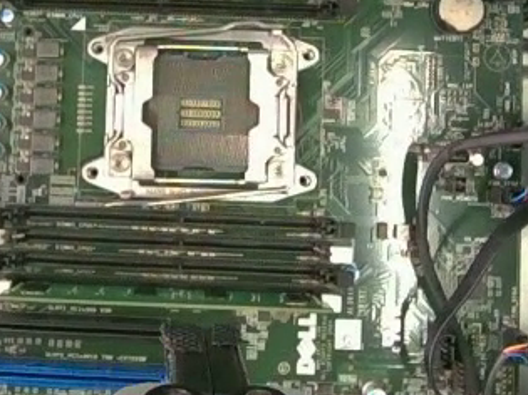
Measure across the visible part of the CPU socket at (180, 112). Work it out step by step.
Physical size ~ 8.4 cm
Endpoints: (106, 112), (295, 112)
Apparent size = 295 - 106 = 189 px
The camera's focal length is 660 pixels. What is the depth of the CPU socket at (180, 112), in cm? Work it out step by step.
Distance from the camera = focal length * physical size / apparent size = 660 * 8.4 / 189 = 29.3 cm
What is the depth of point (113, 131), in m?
0.293
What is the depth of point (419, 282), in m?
0.288
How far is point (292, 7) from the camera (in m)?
0.295
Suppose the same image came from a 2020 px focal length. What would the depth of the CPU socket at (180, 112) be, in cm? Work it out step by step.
Distance from the camera = focal length * physical size / apparent size = 2020 * 8.4 / 189 = 89.8 cm
